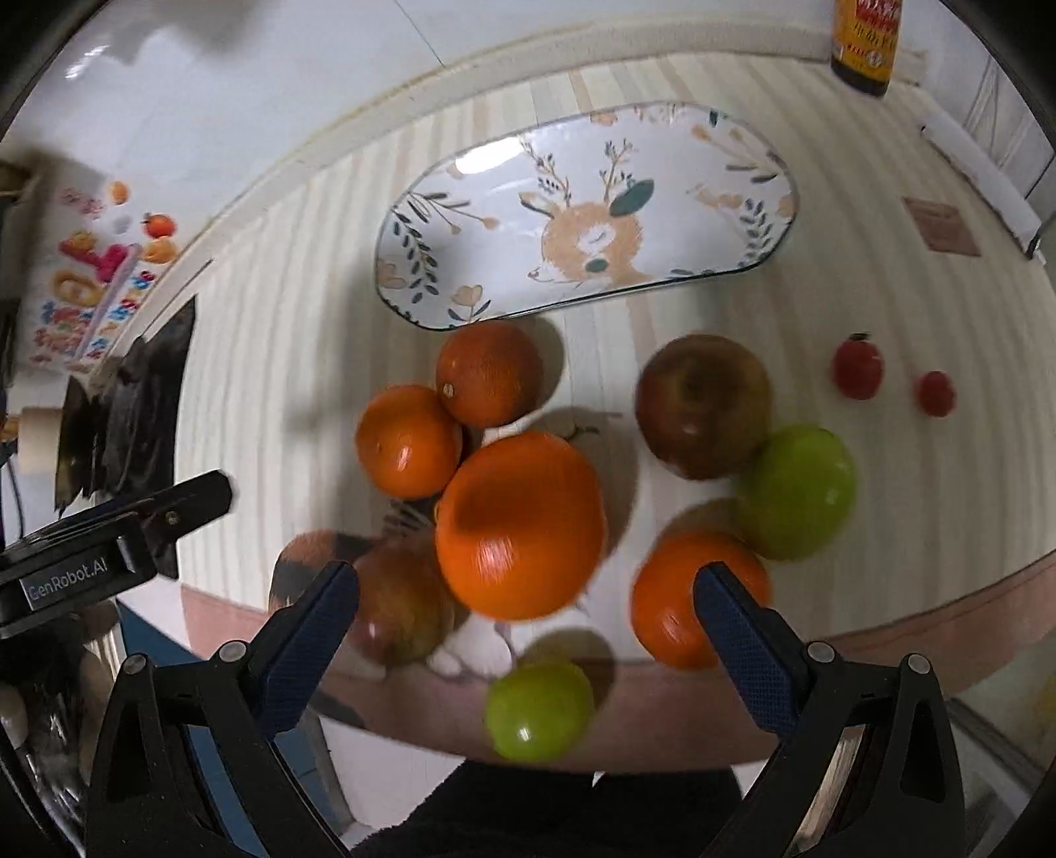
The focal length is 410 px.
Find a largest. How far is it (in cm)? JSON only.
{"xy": [521, 524], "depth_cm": 15.2}
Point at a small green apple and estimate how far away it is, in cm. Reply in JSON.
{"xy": [538, 710], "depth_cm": 16.2}
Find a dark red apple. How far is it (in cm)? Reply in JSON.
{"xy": [703, 406], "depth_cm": 14.4}
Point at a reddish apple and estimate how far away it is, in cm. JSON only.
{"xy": [402, 610], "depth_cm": 18.3}
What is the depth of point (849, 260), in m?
0.171
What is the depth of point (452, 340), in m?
0.195
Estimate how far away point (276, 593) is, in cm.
28.1
